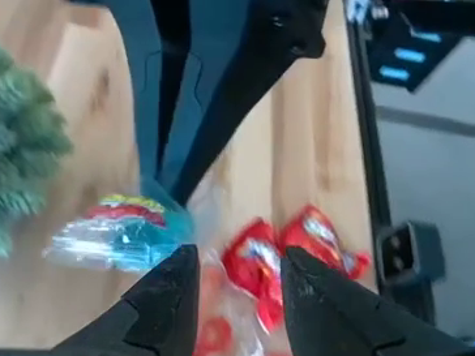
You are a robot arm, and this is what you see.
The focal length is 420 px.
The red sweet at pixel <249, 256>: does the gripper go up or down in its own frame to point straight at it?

down

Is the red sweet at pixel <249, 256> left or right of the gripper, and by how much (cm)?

2.5 to the right

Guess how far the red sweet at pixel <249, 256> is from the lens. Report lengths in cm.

33.4

